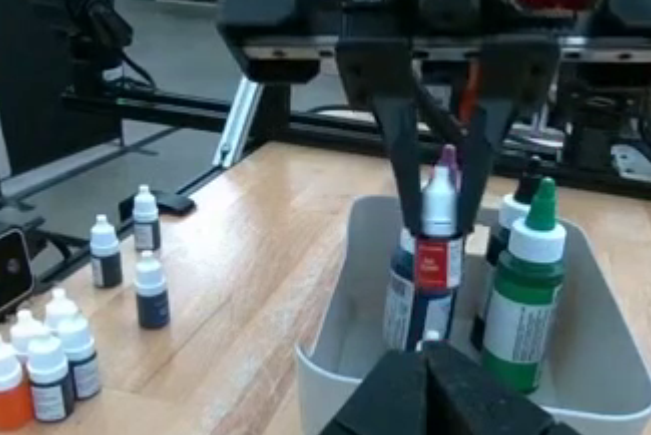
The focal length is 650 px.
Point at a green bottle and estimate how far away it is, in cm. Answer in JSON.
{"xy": [525, 299], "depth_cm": 33.2}
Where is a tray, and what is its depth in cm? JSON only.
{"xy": [595, 381], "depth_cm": 30.0}
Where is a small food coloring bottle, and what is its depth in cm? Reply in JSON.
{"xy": [435, 261], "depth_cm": 25.8}
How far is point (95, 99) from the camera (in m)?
0.800
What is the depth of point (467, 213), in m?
0.250
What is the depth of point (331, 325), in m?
0.354
